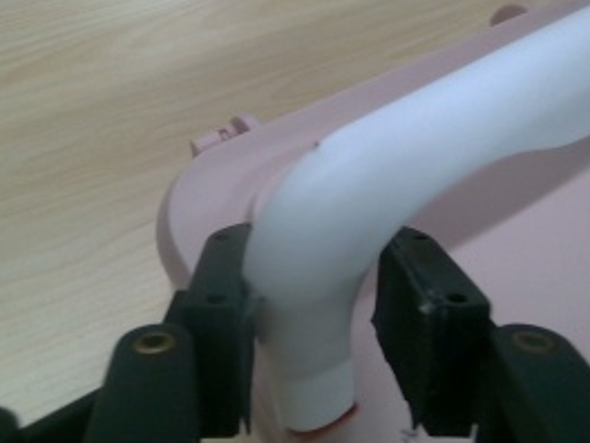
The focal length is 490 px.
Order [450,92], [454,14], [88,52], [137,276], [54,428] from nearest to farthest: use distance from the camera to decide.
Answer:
[54,428] < [450,92] < [137,276] < [88,52] < [454,14]

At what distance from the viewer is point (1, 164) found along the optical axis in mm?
270

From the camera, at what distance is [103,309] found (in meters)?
0.256

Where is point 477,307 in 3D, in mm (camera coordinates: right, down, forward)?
(28, 13, 75)

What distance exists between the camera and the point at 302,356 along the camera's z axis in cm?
9.2

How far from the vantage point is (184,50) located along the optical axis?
32.4 centimetres

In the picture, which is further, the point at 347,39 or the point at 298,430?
the point at 347,39

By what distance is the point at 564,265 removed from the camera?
153 millimetres

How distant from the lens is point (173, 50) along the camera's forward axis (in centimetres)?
32.3

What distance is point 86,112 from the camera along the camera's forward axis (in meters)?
0.293

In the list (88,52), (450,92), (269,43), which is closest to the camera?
(450,92)

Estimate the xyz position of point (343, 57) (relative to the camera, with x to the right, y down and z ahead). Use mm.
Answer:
(34, -118, 354)

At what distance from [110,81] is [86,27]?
44 millimetres

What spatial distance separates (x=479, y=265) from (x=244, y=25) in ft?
0.874

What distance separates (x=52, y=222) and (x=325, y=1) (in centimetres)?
25.1

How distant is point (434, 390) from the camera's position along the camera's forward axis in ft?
0.259

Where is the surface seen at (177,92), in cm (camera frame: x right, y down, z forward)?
(-7.6, -8.3, 31.3)

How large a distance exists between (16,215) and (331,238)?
0.241 m

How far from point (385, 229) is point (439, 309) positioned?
19 millimetres

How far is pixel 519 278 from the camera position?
0.145 meters

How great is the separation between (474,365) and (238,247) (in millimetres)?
47

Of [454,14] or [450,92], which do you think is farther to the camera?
[454,14]

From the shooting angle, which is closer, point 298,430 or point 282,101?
point 298,430
